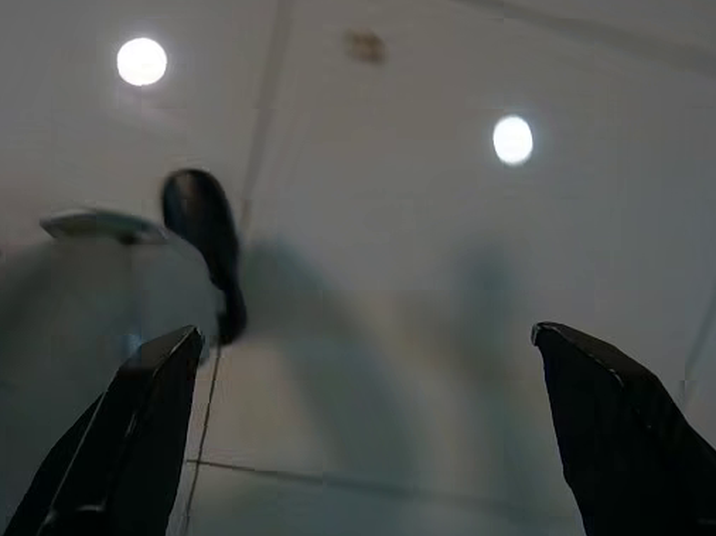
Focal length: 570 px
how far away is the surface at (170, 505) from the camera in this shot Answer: The z-distance from the camera to the surface at (170, 505) is 92 mm.
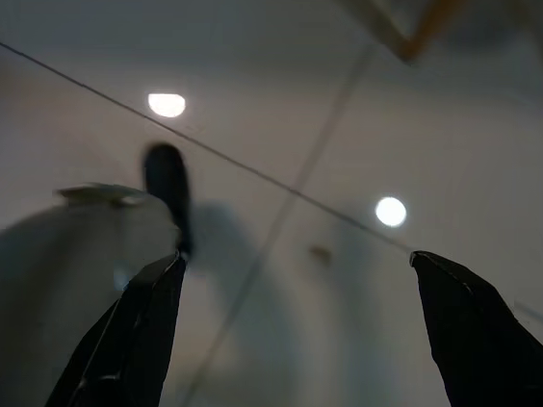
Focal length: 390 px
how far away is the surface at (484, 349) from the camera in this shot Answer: The z-distance from the camera to the surface at (484, 349) is 78 mm.
